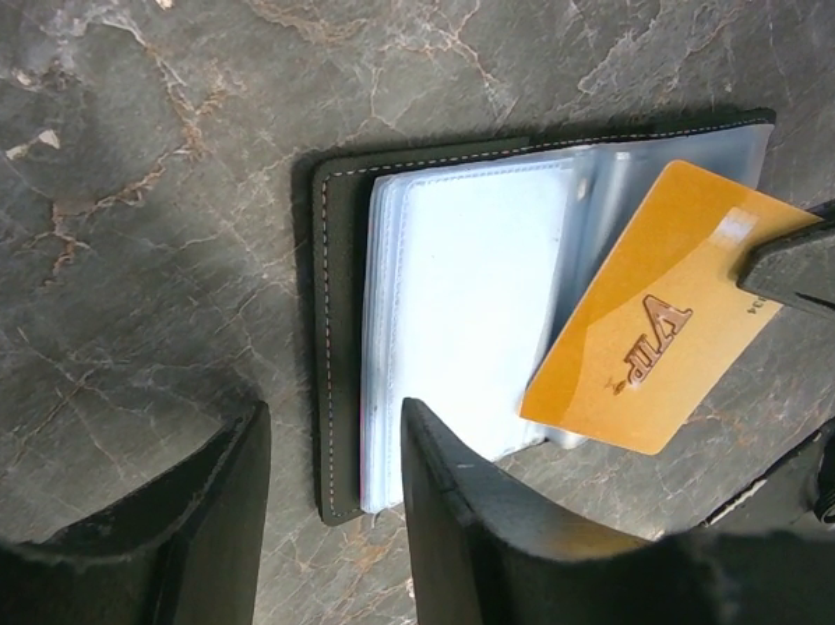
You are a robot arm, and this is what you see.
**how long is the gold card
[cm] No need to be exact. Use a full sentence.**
Along its longest axis, the gold card measures 8 cm.

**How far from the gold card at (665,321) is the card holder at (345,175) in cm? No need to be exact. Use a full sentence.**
Measured in 3D, the distance from the card holder at (345,175) to the gold card at (665,321) is 11 cm.

